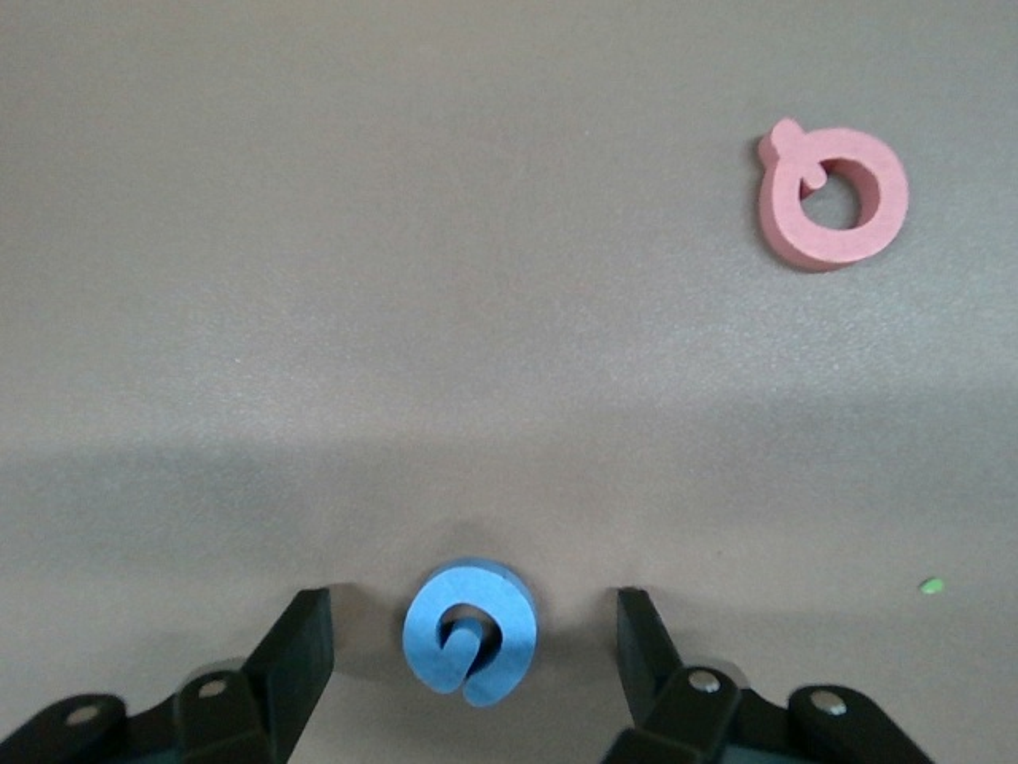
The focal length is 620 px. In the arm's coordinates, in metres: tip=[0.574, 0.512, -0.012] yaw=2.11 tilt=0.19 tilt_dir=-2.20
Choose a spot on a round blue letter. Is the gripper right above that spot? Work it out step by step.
Round blue letter: pixel (471, 629)
Spot straight below the gripper: (472, 608)
Gap right in the image ≈ 0.001 m
Gap up in the image ≈ 0.000 m
Image right, in the arm's axes = (cos(yaw), sin(yaw)) = (cos(2.11), sin(2.11)) = (-0.513, 0.858)
Image up, in the arm's axes = (-sin(yaw), cos(yaw)) = (-0.858, -0.513)
Move = gap right · image right + gap up · image up = 0.001 · (-0.513, 0.858) + 0.000 · (-0.858, -0.513) = (-0.001, 0.001) m
Goal = tip + move = (0.574, 0.512) + (-0.001, 0.001) = (0.573, 0.513) m
Distance to move = √((-0.001)² + 0.001²) = 0.001 m
Lined up (within 0.02 m)? 0.001 < 0.02, so yes
